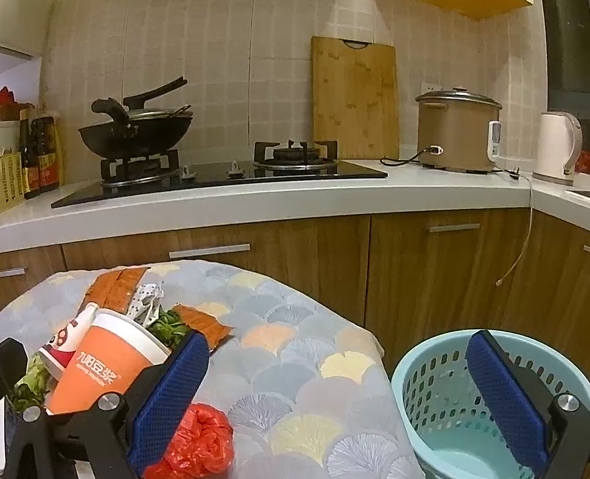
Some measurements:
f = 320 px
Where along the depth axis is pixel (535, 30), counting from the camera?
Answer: 86.6cm
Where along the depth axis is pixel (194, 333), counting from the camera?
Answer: 10.8cm
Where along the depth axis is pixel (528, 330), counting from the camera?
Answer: 66.7cm
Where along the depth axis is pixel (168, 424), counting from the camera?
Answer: 8.0cm
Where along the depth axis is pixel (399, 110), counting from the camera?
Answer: 109.5cm
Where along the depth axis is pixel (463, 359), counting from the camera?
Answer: 40.0cm
